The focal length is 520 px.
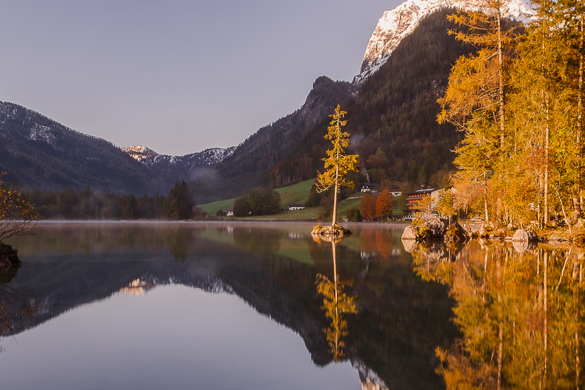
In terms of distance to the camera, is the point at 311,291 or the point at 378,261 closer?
the point at 311,291

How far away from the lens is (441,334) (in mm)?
7912

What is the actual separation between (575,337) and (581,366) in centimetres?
153

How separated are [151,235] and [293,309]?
4260 cm

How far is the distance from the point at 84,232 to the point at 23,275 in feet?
142

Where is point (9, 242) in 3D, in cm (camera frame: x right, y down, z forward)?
(-1873, 322, 3674)

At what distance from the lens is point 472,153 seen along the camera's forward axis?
35613mm

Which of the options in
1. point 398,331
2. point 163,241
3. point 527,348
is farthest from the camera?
point 163,241

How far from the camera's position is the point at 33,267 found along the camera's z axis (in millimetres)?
19525

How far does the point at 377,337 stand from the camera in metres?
7.94

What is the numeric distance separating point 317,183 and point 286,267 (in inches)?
986

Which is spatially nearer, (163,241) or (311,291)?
(311,291)

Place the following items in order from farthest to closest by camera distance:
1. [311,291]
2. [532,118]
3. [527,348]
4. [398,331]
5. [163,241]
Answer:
1. [163,241]
2. [532,118]
3. [311,291]
4. [398,331]
5. [527,348]

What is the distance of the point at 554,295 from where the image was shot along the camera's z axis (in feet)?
35.5

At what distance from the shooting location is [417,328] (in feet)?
27.5

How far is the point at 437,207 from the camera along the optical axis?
41.9 metres

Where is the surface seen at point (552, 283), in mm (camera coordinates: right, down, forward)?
(6608, 2253, 12694)

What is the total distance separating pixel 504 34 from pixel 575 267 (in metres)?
23.0

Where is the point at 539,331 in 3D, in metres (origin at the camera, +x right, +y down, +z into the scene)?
(3.80, 2.09, 7.67)

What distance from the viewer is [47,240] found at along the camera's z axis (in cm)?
3948

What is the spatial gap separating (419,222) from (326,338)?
28.5 metres

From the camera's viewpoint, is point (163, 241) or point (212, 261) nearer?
point (212, 261)

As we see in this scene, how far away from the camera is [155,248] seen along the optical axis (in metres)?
30.8
